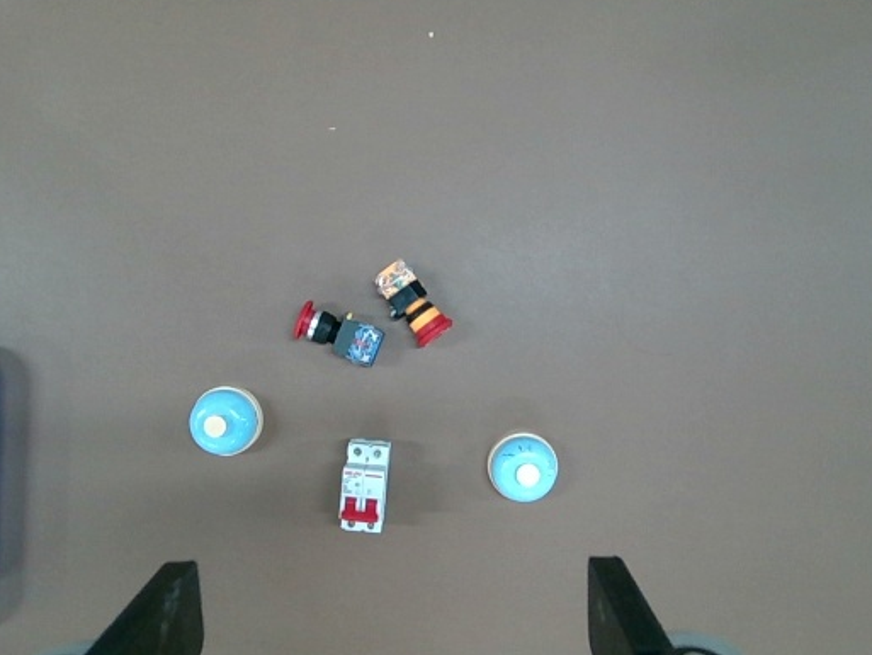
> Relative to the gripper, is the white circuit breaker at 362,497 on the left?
yes
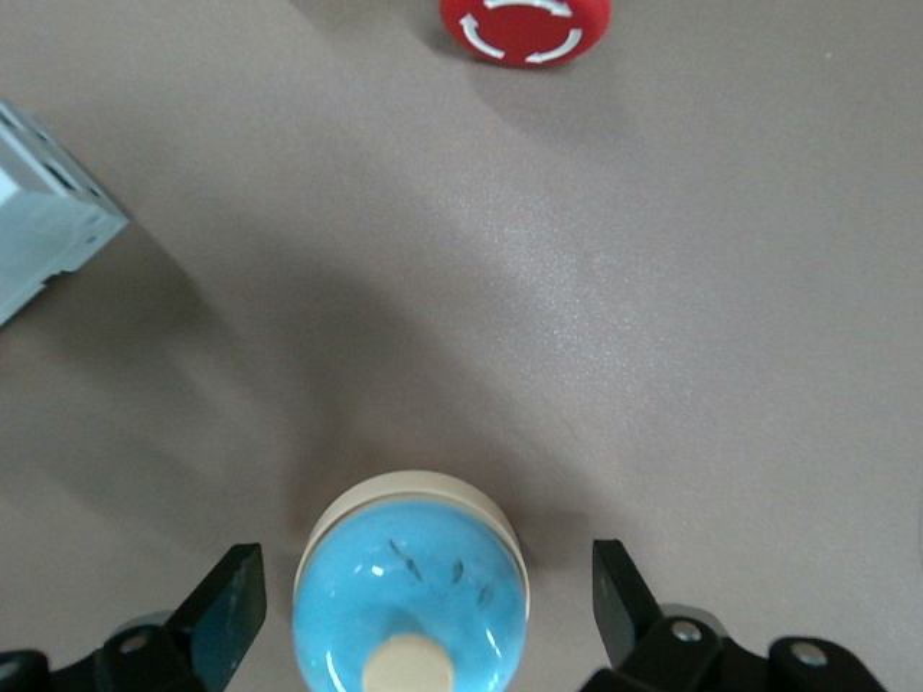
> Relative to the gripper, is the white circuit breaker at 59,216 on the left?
yes
